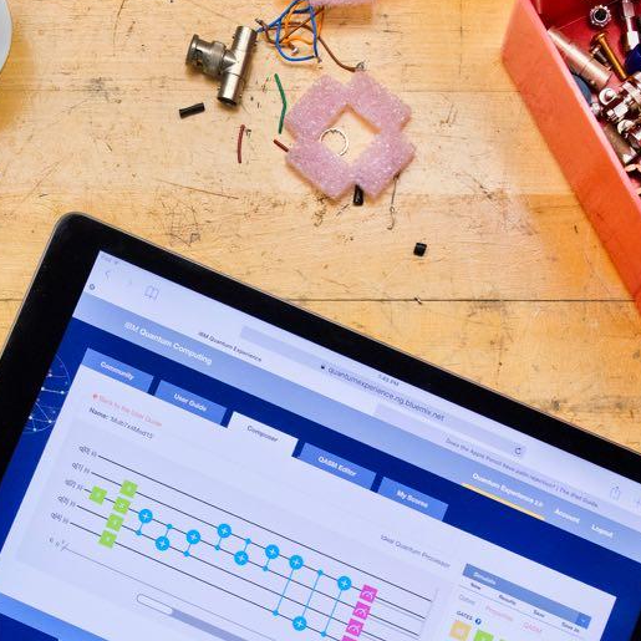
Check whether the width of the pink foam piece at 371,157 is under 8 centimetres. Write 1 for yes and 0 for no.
1
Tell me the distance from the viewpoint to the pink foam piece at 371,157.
27.2 inches
